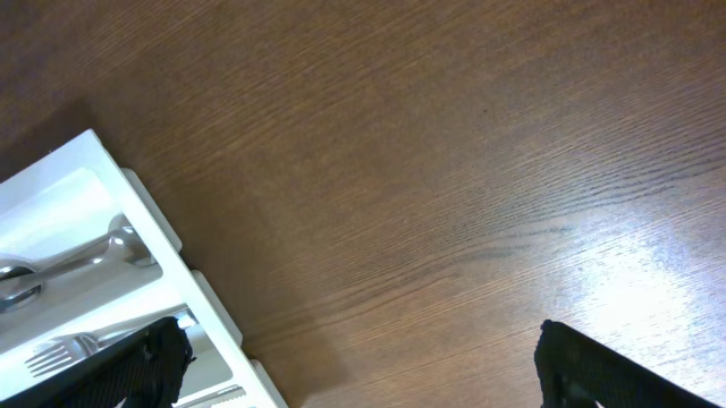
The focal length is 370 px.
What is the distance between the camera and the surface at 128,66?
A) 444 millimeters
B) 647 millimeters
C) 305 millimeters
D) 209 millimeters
C)
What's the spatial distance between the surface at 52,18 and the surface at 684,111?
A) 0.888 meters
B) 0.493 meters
B)
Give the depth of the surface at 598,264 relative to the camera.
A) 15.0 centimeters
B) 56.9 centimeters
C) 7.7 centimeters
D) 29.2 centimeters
D)
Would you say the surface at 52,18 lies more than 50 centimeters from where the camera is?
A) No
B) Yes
A)
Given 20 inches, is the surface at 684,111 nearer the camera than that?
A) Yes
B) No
A)
